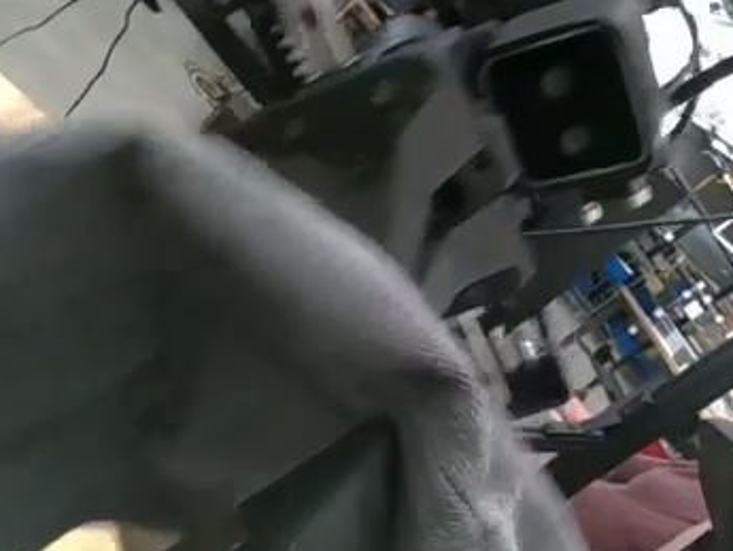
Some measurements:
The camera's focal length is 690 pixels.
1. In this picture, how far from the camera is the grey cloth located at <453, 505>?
9.3 centimetres or so.
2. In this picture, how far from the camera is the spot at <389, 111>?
17.3 centimetres or so.
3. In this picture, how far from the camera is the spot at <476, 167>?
19.7 centimetres or so.
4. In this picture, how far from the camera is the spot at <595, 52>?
18.9 centimetres or so.
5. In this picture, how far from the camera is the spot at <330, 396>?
10.9 centimetres or so.
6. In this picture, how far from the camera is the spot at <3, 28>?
257.6 centimetres or so.
